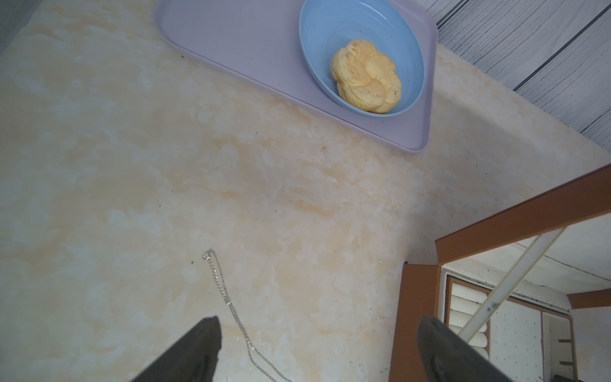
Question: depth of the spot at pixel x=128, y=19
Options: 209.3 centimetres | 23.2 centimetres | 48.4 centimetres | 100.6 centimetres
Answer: 23.2 centimetres

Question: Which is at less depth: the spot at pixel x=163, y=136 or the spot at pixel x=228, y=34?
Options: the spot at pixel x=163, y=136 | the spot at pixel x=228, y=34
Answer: the spot at pixel x=163, y=136

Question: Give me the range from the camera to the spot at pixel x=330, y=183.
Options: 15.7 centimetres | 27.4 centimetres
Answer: 27.4 centimetres

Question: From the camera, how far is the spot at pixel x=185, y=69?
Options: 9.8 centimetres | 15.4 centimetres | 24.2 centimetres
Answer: 24.2 centimetres

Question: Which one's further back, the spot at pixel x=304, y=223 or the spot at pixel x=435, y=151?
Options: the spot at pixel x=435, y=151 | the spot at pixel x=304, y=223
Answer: the spot at pixel x=435, y=151

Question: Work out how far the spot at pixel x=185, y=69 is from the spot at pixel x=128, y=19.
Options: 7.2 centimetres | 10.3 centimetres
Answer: 7.2 centimetres

